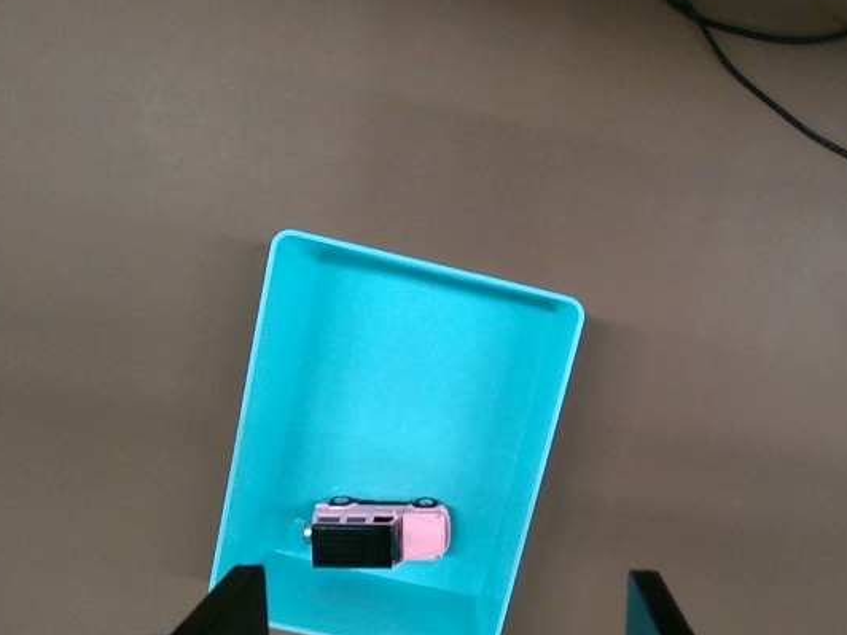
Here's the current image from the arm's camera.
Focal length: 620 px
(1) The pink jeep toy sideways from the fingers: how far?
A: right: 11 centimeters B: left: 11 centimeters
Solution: B
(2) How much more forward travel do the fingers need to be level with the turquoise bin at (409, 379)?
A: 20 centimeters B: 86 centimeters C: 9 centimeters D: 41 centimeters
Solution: D
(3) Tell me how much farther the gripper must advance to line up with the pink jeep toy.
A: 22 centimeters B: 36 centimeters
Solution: B
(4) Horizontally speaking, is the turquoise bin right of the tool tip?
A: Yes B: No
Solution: B
